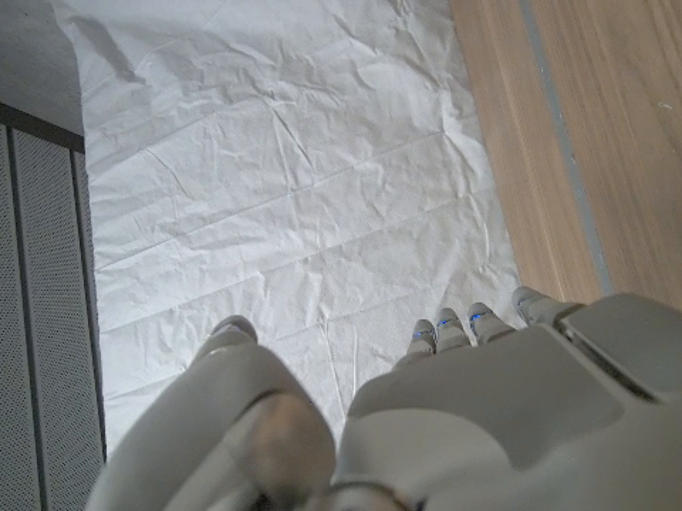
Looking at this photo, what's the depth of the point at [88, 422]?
132.1 cm
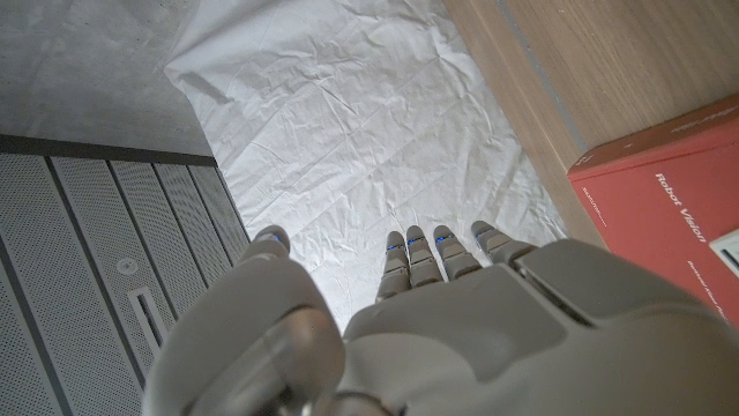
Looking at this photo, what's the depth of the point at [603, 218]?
28.8 cm
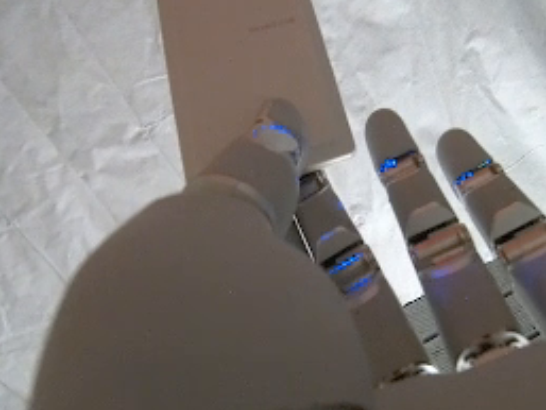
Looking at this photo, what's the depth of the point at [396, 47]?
70.2 cm
